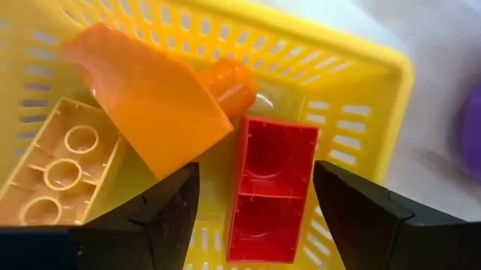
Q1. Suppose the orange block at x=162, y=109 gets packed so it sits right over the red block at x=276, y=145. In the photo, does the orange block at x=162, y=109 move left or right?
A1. Right.

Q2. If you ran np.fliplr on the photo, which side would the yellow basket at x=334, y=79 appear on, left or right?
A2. Left.

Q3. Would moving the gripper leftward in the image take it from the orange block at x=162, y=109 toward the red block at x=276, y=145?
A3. No.

